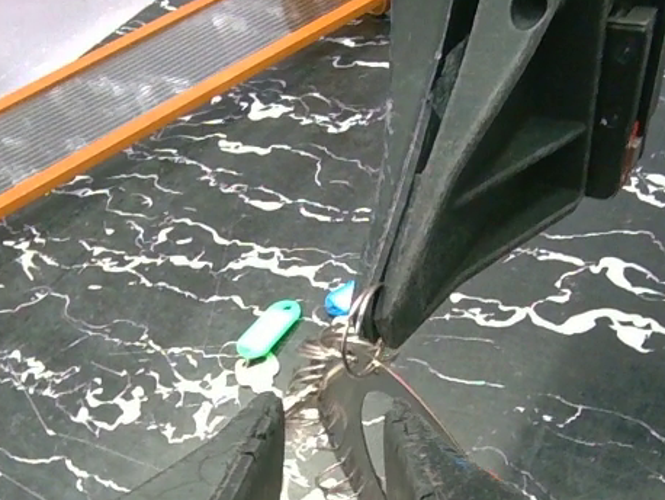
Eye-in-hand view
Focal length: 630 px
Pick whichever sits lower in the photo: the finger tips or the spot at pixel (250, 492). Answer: the spot at pixel (250, 492)
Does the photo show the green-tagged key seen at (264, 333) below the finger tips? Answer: no
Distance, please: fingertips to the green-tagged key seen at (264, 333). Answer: 8.9 in
